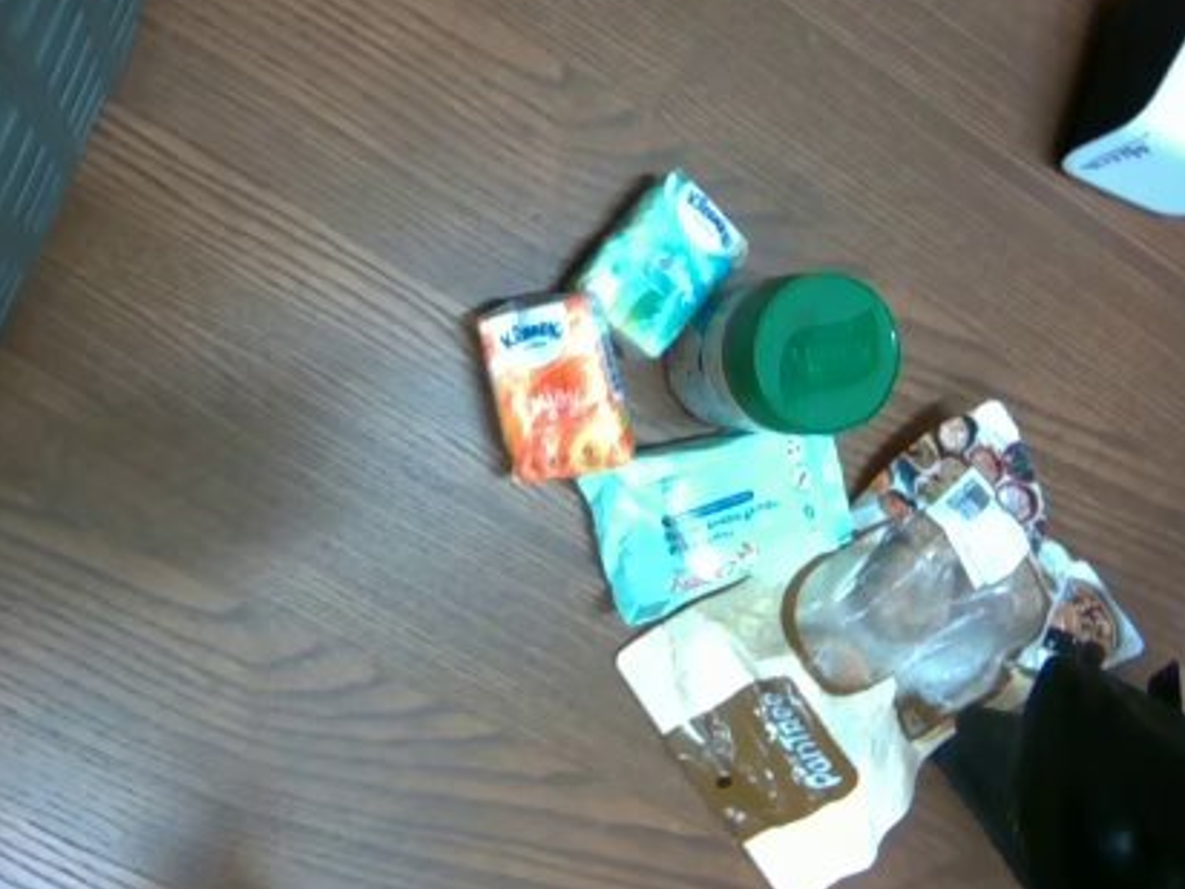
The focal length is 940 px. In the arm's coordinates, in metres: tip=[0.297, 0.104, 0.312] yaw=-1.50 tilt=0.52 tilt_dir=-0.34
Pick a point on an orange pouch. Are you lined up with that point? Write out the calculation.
Orange pouch: pixel (553, 369)
Where the gripper would land: (291, 471)
Gap right in the picture ≈ 0.110 m
Gap up in the picture ≈ 0.045 m
Picture right, in the arm's axes = (cos(yaw), sin(yaw)) = (cos(-1.50), sin(-1.50)) = (0.071, -0.997)
Picture up, in the arm's axes = (-sin(yaw), cos(yaw)) = (0.997, 0.071)
Move = gap right × picture right + gap up × picture up = 0.110 × (0.071, -0.997) + 0.045 × (0.997, 0.071) = (0.053, -0.106) m
New position = tip + move = (0.297, 0.104) + (0.053, -0.106) = (0.350, -0.002) m
Length of the move = √(0.053² + (-0.106)²) = 0.119 m
Lined up (within 0.02 m)? 0.119 ≥ 0.02, so no
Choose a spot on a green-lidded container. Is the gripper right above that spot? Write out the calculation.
Green-lidded container: pixel (783, 363)
Where the gripper would land: (291, 471)
Gap right in the picture ≈ 0.183 m
Gap up in the picture ≈ 0.046 m
Picture right, in the arm's axes = (cos(yaw), sin(yaw)) = (cos(-1.50), sin(-1.50)) = (0.071, -0.997)
Picture up, in the arm's axes = (-sin(yaw), cos(yaw)) = (0.997, 0.071)
Move = gap right × picture right + gap up × picture up = 0.183 × (0.071, -0.997) + 0.046 × (0.997, 0.071) = (0.059, -0.179) m
New position = tip + move = (0.297, 0.104) + (0.059, -0.179) = (0.356, -0.075) m
Length of the move = √(0.059² + (-0.179)²) = 0.188 m
Lined up (within 0.02 m)? 0.188 ≥ 0.02, so no
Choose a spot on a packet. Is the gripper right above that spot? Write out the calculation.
Packet: pixel (726, 502)
Where the gripper would land: (291, 471)
Gap right in the picture ≈ 0.200 m
Gap up in the picture ≈ -0.015 m
Picture right, in the arm's axes = (cos(yaw), sin(yaw)) = (cos(-1.50), sin(-1.50)) = (0.071, -0.997)
Picture up, in the arm's axes = (-sin(yaw), cos(yaw)) = (0.997, 0.071)
Move = gap right × picture right + gap up × picture up = 0.200 × (0.071, -0.997) + (-0.015) × (0.997, 0.071) = (-0.001, -0.200) m
New position = tip + move = (0.297, 0.104) + (-0.001, -0.200) = (0.296, -0.096) m
Length of the move = √((-0.001)² + (-0.200)²) = 0.200 m
Lined up (within 0.02 m)? 0.200 ≥ 0.02, so no
